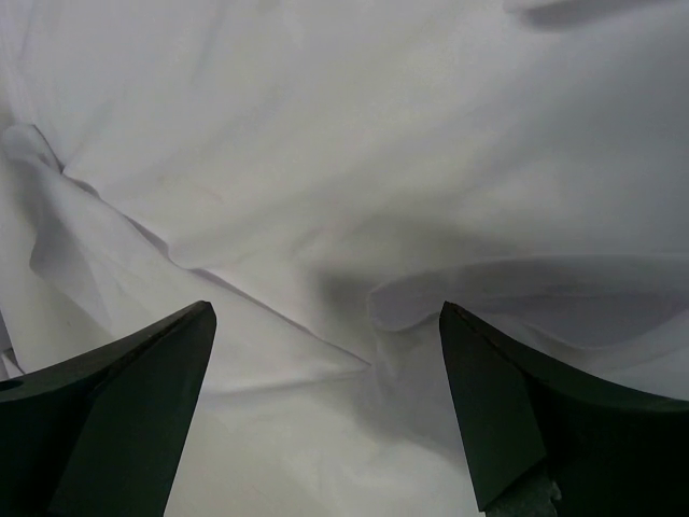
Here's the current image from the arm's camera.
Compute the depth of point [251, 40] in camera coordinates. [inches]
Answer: Around 6.8 in
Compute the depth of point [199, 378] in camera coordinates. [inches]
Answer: Around 5.3 in
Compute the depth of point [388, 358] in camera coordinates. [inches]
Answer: Around 7.3 in
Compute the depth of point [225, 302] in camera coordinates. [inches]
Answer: Around 9.5 in
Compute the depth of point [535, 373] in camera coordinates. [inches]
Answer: Around 3.4 in
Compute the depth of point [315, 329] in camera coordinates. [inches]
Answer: Around 8.1 in
